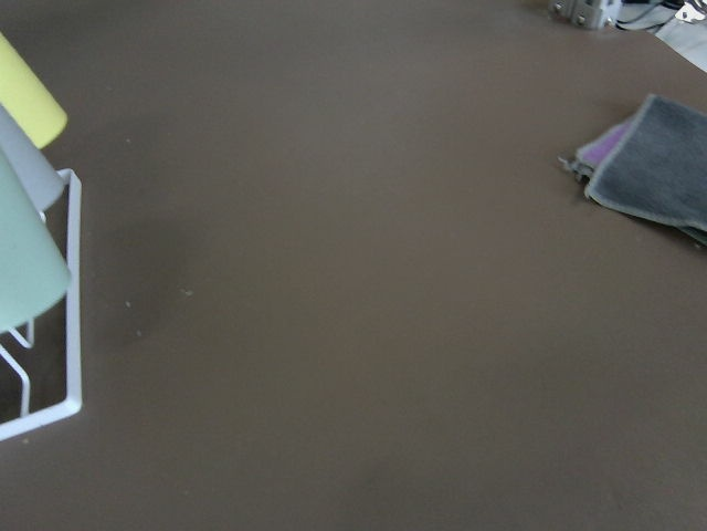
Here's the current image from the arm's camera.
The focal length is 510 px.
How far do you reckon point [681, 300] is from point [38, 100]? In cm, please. 42.6 centimetres.
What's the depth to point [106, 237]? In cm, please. 40.4 centimetres.
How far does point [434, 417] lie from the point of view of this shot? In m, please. 0.291 metres.
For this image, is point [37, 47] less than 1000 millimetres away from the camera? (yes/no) Yes.
